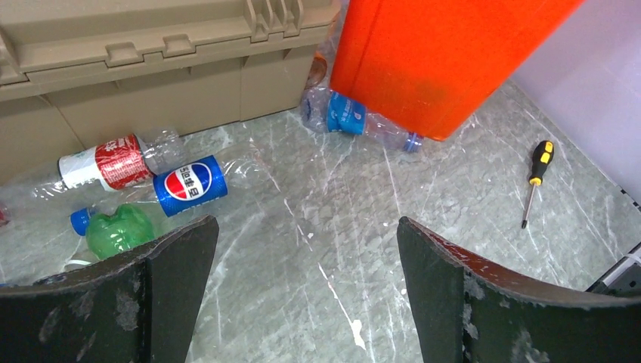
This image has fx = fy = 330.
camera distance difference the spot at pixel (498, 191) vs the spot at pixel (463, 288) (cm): 47
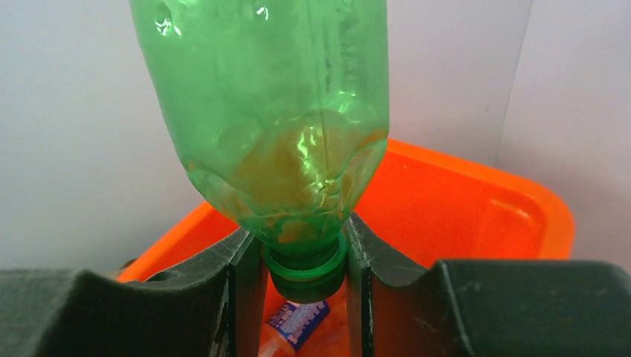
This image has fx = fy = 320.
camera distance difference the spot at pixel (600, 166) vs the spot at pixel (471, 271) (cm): 34
